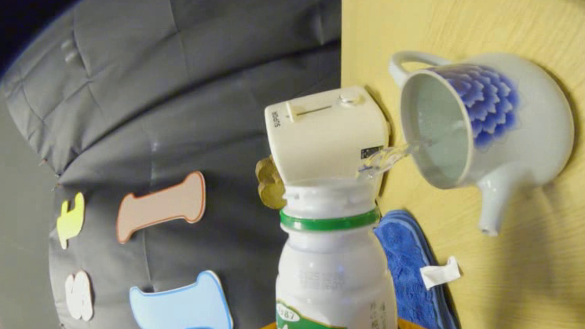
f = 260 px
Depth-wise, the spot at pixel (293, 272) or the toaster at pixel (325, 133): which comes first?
the spot at pixel (293, 272)
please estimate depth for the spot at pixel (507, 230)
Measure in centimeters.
13.0 cm
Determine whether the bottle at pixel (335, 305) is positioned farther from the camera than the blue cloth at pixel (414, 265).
no
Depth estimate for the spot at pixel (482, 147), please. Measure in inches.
3.0 in
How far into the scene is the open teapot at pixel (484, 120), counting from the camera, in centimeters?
7.5 cm
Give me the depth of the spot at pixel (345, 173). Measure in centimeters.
36.7 cm
